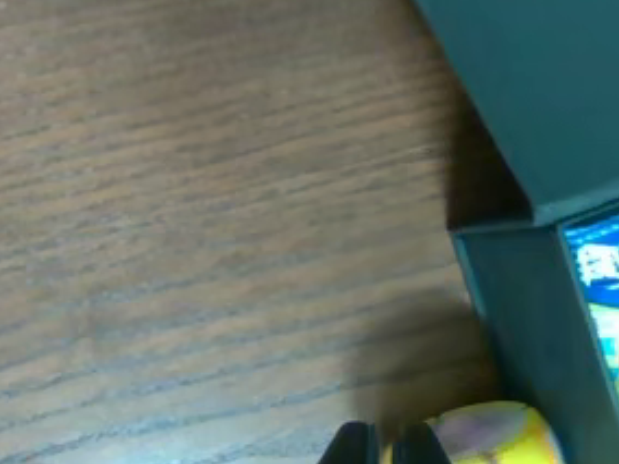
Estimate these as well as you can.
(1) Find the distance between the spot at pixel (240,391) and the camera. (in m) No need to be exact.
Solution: 0.25 m
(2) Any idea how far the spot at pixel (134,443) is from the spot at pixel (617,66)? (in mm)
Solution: 190 mm
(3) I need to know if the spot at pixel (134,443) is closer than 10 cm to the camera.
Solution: nope
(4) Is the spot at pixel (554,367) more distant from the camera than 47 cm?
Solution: nope
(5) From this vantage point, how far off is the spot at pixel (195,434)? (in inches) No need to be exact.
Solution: 10 in
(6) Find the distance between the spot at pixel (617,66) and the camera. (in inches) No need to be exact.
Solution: 7 in
